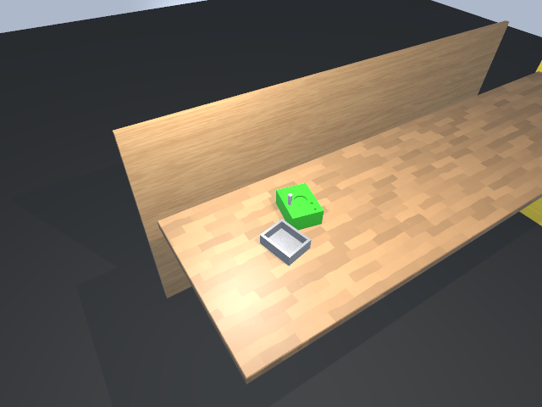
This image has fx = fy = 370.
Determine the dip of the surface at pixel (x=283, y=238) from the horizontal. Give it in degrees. 0
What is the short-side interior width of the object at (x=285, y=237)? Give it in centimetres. 6.9
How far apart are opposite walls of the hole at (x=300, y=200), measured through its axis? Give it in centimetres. 3.9
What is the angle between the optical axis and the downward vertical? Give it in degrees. 46
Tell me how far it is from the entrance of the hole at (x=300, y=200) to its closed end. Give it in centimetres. 0.5
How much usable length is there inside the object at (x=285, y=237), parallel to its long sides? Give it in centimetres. 9.1
